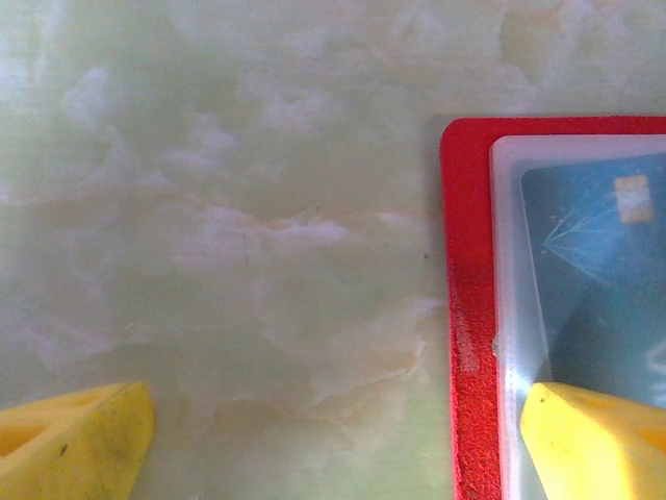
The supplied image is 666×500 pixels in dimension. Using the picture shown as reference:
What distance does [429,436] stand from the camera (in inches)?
3.84

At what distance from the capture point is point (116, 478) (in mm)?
81

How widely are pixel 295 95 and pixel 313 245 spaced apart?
38 millimetres

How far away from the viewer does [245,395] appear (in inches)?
3.78

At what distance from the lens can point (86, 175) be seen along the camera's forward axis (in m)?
0.10

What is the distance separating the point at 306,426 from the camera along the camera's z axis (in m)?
0.10

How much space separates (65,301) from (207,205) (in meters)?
0.04

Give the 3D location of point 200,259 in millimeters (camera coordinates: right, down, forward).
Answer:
(-32, 2, 98)

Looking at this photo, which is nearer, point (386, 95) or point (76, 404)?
point (76, 404)

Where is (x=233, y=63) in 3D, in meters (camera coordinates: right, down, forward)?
(-0.025, -0.047, 0.102)

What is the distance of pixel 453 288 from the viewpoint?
100 millimetres

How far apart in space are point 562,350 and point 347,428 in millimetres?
54

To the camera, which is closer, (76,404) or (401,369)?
(76,404)

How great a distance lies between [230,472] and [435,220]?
3.04 inches

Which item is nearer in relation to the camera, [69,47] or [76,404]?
[76,404]

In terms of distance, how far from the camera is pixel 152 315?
0.316ft

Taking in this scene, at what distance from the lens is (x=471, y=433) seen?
0.10 meters

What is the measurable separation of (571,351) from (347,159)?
71 mm

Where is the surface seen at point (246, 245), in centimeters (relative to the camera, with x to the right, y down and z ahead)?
(-2.1, -0.1, 9.9)

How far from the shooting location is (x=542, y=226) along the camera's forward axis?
97mm

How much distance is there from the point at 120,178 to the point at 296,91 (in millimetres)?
48
